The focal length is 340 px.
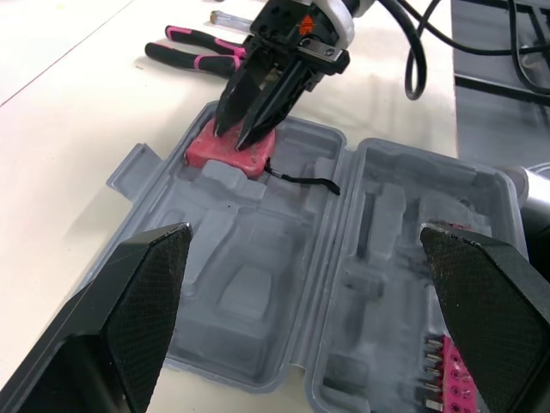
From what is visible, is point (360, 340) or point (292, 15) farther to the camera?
point (292, 15)

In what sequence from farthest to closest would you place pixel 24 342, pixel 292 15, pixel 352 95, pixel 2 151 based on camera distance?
1. pixel 352 95
2. pixel 2 151
3. pixel 292 15
4. pixel 24 342

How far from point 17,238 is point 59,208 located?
3.1 centimetres

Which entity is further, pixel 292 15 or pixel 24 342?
pixel 292 15

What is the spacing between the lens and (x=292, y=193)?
24.8cm

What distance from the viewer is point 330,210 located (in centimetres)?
23.0

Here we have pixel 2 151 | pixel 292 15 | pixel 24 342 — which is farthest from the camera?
pixel 2 151

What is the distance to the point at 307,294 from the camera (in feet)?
0.636

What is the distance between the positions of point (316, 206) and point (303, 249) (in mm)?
33

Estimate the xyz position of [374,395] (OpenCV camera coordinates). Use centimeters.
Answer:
(5.2, 10.0, 17.7)

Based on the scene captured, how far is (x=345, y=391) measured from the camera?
17.6 centimetres

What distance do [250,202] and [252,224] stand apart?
18 millimetres

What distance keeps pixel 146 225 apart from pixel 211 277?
57 millimetres

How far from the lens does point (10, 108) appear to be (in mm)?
296

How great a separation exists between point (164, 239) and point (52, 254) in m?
0.178

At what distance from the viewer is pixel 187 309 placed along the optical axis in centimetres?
19.4

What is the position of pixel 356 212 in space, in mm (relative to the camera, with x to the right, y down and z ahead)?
(55, 4, 231)

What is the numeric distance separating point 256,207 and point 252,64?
10.8cm

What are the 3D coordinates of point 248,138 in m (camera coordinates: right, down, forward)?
(-0.019, -0.049, 0.244)

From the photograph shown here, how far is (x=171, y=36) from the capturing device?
0.357 m

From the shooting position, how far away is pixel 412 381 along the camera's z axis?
182mm

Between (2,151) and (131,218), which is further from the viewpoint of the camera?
(2,151)

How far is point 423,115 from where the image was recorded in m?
0.328
